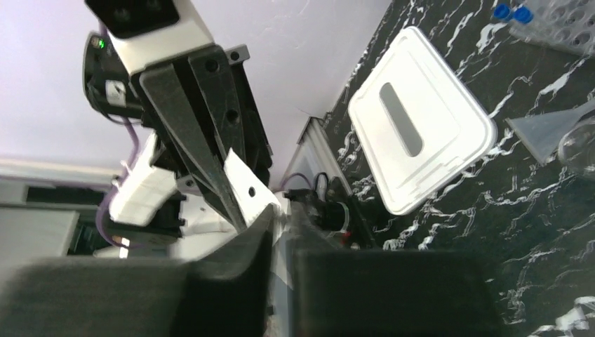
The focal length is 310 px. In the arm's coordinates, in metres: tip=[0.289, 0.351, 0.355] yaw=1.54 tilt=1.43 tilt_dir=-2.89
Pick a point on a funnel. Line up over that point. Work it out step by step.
Funnel: at (539, 130)
Where the gripper would land: (593, 247)
Gap right in the picture ≈ -0.001 m
Gap up in the picture ≈ 0.126 m
Picture right, in the arm's axes = (cos(yaw), sin(yaw)) = (cos(1.54), sin(1.54)) = (0.031, 1.000)
Picture up, in the arm's axes = (-sin(yaw), cos(yaw)) = (-1.000, 0.031)
Move = gap right × picture right + gap up × picture up = -0.001 × (0.031, 1.000) + 0.126 × (-1.000, 0.031) = (-0.126, 0.003) m
Goal = tip + move = (0.289, 0.351) + (-0.126, 0.003) = (0.163, 0.354) m
Length of the move = √((-0.126)² + 0.003²) = 0.126 m
Lined up to begin with (within 0.02 m)? 0.126 ≥ 0.02, so no
